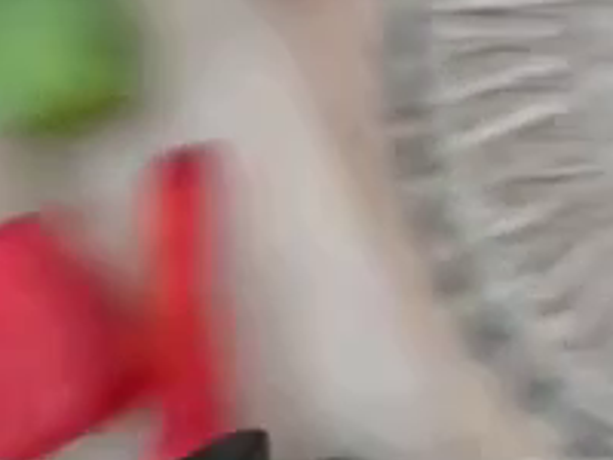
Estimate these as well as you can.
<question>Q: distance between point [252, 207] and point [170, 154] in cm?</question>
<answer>3.7 centimetres</answer>
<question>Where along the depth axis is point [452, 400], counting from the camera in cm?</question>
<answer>36.8 centimetres</answer>
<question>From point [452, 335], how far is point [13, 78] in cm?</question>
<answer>17.4 centimetres</answer>
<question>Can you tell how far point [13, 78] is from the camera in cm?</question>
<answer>35.2 centimetres</answer>
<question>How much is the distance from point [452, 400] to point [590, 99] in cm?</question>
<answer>12.2 centimetres</answer>
